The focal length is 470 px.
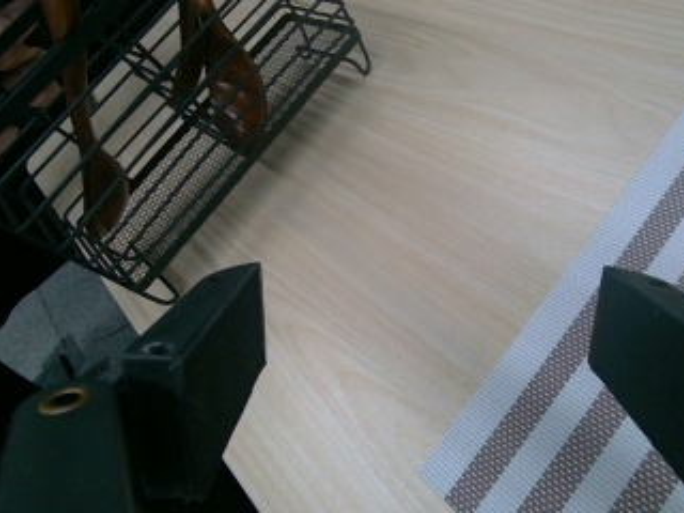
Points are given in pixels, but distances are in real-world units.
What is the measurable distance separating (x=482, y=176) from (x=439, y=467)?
0.455 ft

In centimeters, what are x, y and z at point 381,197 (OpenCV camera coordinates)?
(2.2, -3.3, 25.7)

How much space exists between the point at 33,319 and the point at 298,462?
1.632m

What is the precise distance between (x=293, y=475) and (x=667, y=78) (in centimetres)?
25.5

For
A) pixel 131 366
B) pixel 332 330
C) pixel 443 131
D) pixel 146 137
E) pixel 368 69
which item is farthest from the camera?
pixel 146 137

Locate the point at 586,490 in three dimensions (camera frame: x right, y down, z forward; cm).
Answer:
(8.6, 8.2, 15.6)

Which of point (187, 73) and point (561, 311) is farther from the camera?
point (187, 73)

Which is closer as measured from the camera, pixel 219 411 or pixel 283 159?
pixel 219 411

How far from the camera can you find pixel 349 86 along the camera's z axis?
1.024 ft

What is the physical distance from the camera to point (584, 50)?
0.776 ft

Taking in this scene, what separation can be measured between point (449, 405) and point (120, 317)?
134.3 cm

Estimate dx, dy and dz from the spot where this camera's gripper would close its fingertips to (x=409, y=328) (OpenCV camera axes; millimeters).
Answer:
(13, 27, 104)

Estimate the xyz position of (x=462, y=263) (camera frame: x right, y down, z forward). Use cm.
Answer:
(5.8, 0.4, 21.6)

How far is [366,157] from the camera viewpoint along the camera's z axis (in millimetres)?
276

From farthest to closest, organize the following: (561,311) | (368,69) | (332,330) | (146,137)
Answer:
(146,137) → (368,69) → (332,330) → (561,311)

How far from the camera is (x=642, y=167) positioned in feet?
0.640

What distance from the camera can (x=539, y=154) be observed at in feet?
0.728

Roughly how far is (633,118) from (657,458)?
0.149 metres

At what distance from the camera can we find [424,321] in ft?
0.698

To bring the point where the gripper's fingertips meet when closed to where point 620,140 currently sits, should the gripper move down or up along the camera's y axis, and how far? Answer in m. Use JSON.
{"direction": "up", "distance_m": 0.061}

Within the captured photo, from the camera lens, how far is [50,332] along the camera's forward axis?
4.816 ft

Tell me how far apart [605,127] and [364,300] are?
14.4cm

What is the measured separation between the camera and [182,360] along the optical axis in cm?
6.6

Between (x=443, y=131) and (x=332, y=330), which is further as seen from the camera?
(x=443, y=131)

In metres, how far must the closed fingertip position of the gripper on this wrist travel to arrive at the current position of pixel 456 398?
0.100

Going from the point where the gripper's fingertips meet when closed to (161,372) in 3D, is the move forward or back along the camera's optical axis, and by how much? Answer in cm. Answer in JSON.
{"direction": "back", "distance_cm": 4.6}

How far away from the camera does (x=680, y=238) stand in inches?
6.91
